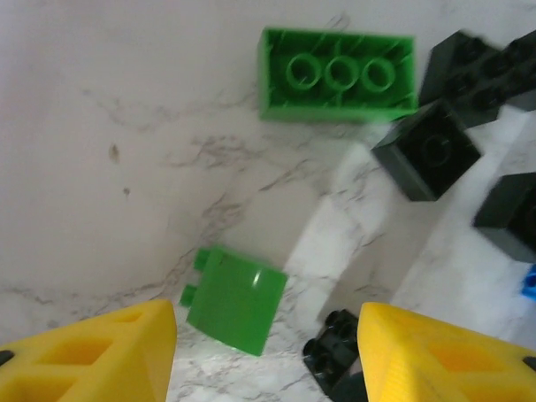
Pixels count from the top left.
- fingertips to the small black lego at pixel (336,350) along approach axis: 25 mm
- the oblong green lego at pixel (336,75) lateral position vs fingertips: 28 mm to the right
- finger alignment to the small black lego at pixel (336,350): 27 mm to the right, 44 mm down
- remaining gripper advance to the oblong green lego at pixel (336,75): 85 mm
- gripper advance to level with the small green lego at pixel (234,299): 26 mm
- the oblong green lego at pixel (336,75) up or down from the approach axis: up
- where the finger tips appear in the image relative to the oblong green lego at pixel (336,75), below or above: below
